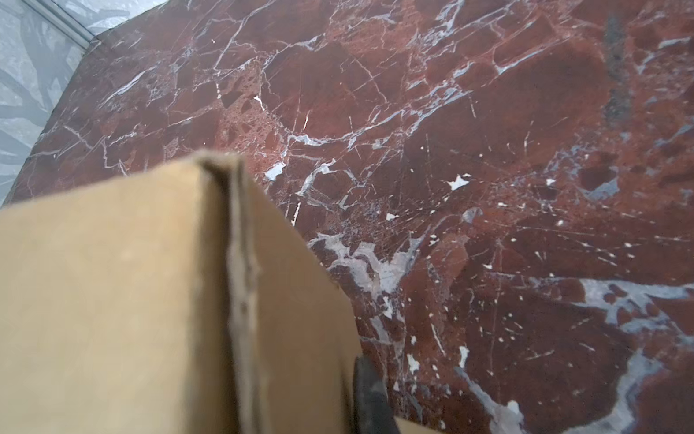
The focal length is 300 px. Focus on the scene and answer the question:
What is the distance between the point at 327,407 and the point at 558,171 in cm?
18.6

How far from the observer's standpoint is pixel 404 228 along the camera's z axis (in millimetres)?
208

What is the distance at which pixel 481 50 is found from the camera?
0.767 ft

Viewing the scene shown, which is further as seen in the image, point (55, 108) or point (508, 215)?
point (55, 108)

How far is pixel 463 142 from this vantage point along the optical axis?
0.701 feet

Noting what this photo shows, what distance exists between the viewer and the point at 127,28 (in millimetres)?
540

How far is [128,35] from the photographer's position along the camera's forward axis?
522 mm

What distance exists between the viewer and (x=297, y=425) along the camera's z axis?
0.063 metres

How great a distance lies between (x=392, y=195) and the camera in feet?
0.721

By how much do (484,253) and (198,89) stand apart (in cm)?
37.3

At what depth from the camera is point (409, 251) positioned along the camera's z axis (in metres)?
0.202

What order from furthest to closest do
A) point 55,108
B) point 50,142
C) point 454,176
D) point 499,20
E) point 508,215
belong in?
1. point 55,108
2. point 50,142
3. point 499,20
4. point 454,176
5. point 508,215

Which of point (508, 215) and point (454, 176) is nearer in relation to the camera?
point (508, 215)

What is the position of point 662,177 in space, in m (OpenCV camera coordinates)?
(0.169, -0.020, 0.166)

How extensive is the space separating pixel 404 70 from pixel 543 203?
14.9 centimetres

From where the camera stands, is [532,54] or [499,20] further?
[499,20]

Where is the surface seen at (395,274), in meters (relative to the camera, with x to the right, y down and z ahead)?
(0.031, 0.035, 0.200)

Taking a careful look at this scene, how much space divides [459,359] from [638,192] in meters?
0.129

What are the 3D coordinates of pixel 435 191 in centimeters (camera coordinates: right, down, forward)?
(6.1, -1.7, 20.9)

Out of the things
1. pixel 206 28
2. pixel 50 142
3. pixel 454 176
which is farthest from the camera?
pixel 50 142

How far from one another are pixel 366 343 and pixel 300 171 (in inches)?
5.51

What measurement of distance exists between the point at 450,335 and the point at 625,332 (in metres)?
0.080

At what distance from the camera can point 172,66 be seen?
416 mm
